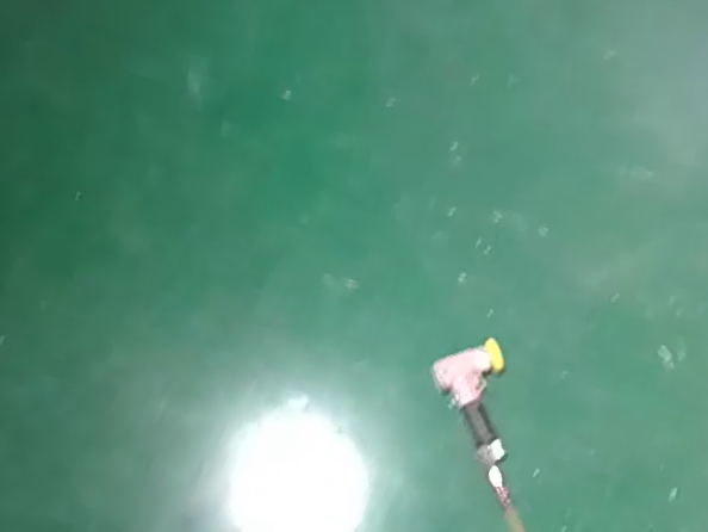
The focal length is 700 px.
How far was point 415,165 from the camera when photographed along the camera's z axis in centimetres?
117.9

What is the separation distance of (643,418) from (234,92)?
86.7 cm

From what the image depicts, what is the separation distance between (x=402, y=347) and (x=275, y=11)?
66.4 centimetres

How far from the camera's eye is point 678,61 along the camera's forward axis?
124.6 cm

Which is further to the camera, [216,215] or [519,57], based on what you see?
[519,57]

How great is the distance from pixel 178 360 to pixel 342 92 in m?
0.55

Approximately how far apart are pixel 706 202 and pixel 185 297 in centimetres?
88.0

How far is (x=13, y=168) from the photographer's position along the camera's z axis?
1.26m

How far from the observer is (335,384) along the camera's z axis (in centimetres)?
107.3

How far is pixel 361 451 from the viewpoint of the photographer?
1038 mm

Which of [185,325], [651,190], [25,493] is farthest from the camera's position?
[651,190]

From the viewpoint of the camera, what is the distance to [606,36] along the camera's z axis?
1.29 meters

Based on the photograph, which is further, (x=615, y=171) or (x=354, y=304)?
(x=615, y=171)

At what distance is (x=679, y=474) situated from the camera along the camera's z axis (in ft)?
3.27

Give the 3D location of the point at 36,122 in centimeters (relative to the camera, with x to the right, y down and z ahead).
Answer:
(-57.7, -26.1, 127.0)

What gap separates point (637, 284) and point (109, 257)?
0.85m

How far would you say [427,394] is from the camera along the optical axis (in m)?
1.05

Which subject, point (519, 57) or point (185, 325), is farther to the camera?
point (519, 57)

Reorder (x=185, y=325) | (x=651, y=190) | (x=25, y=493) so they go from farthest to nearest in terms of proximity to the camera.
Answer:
(x=651, y=190) > (x=185, y=325) > (x=25, y=493)

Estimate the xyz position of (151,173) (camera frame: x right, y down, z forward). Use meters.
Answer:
(-0.353, -0.162, 1.223)

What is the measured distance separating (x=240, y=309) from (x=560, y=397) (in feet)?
1.64

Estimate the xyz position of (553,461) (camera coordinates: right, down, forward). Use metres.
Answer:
(0.287, 0.280, 1.004)

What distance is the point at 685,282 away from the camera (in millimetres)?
1114
